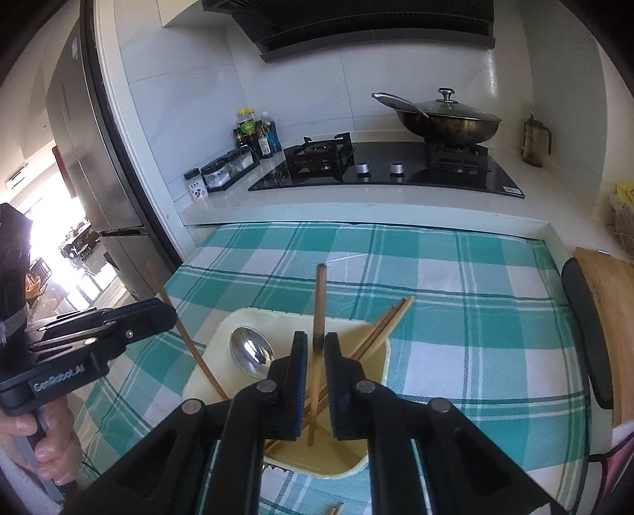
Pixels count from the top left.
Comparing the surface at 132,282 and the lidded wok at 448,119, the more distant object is the surface at 132,282.
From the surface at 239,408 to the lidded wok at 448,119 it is 63.4 centimeters.
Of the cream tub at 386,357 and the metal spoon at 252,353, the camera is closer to the cream tub.
